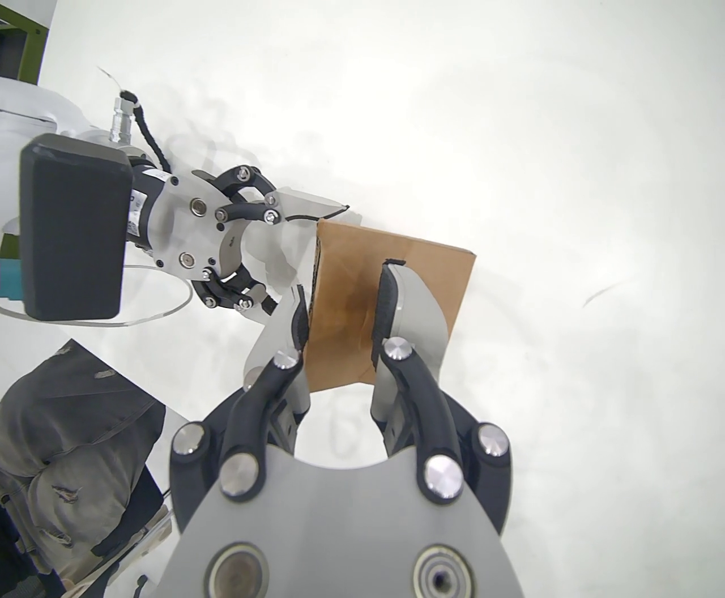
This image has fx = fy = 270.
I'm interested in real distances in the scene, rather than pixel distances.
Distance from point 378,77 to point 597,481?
37.6 cm

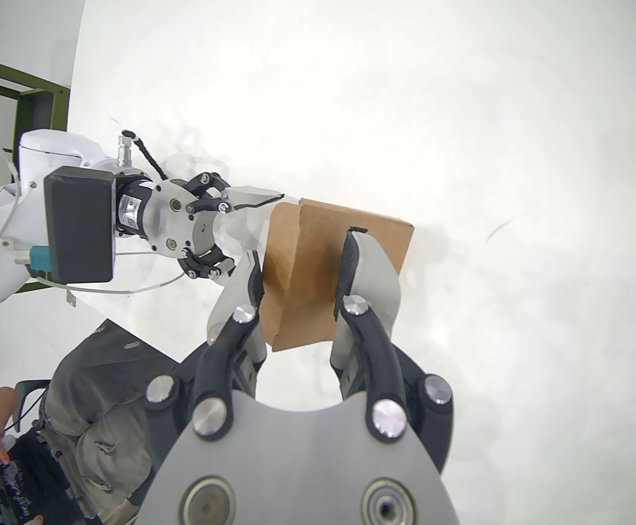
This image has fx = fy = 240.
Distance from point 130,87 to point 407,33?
36.9 cm

